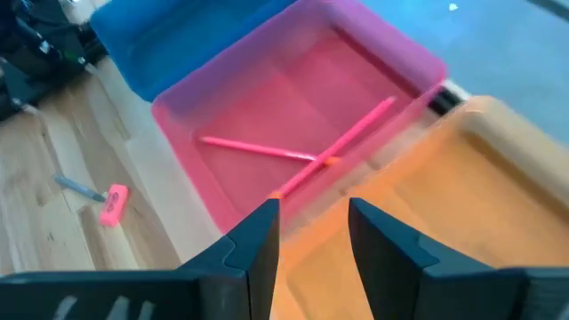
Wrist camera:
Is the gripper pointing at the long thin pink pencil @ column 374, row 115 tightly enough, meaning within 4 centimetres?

no

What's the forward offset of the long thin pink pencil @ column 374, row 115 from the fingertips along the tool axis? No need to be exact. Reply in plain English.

For the fingertips to be even with the long thin pink pencil @ column 374, row 115, the arm must advance 0.23 metres.

